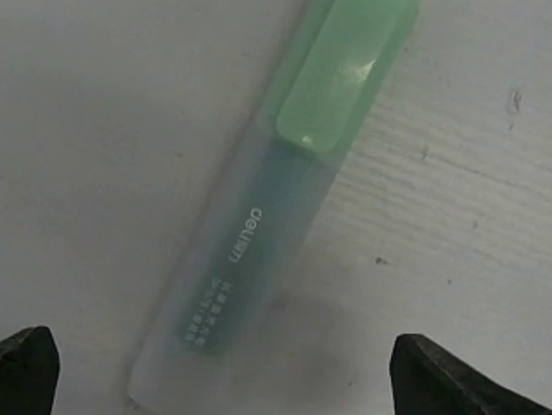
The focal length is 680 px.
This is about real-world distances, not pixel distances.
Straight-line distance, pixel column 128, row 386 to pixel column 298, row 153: three inches.
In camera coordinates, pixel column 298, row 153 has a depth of seven inches.
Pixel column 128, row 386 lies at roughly seven inches from the camera.
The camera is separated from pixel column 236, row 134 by seven inches.
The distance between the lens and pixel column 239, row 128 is seven inches.
